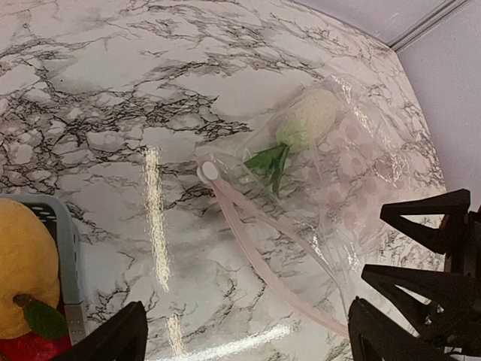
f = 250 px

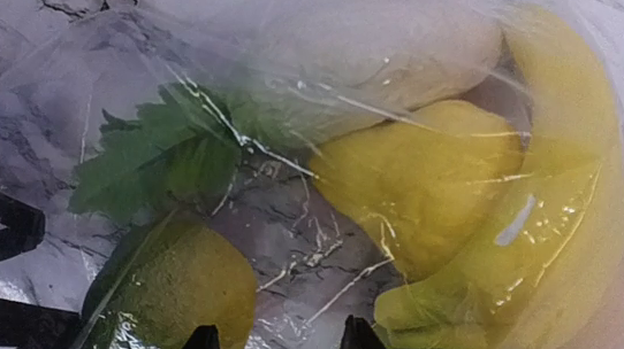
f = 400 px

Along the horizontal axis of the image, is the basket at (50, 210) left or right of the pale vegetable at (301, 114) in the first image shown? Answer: Left.
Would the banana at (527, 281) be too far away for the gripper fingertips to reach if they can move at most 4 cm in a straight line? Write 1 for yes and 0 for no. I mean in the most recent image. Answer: 1
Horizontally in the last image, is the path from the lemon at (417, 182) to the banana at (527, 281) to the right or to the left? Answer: Right.
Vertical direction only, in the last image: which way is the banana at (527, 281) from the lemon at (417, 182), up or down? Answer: Down.
